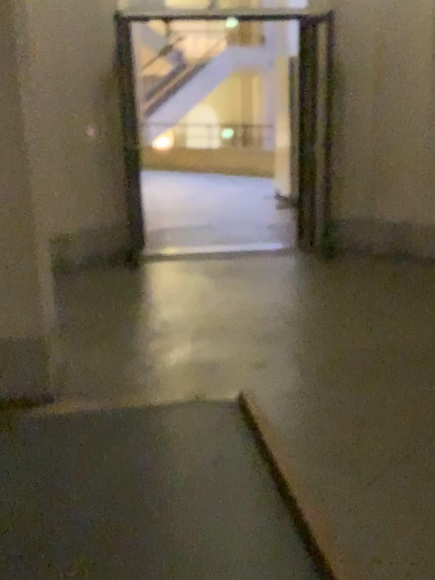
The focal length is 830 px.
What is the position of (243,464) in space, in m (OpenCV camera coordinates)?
(0.10, 0.66, 3.10)

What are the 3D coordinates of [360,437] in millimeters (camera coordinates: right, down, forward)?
(629, 651, 3600)

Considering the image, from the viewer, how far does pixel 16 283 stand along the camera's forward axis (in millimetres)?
4076

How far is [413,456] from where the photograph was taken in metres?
3.39

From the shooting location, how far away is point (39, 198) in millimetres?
4553

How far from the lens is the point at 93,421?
3728 mm

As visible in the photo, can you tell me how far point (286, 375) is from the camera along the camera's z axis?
14.4 ft

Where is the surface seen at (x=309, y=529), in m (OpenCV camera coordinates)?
(0.27, 0.69, 2.34)

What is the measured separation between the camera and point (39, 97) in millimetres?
4704

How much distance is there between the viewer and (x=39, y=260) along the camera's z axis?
13.5 ft

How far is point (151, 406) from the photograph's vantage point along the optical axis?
3.96 meters

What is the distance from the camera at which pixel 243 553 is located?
238 centimetres
